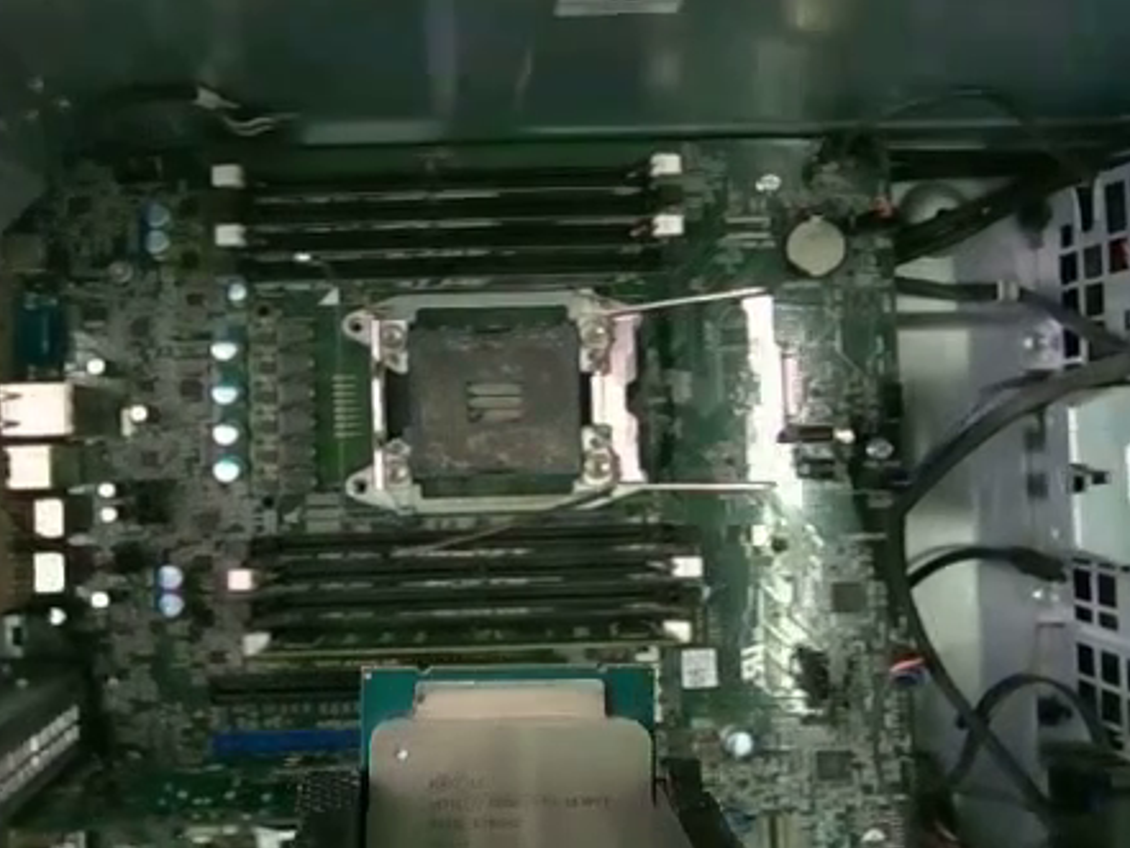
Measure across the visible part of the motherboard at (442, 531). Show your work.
Actual size ≈ 29.2 cm
Opposite edges: (15, 535), (868, 529)
Apparent size = √((868 - 15)² + (535 - 529)²) = 853 px
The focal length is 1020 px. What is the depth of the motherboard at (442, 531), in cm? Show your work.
Depth = focal length × actual size / apparent size = 1020 × 29.2 / 853 = 34.9 cm
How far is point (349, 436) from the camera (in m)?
0.354
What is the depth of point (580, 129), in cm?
35.0
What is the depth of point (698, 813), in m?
0.138
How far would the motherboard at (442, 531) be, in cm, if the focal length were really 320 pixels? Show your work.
Depth = focal length × actual size / apparent size = 320 × 29.2 / 853 = 11.0 cm
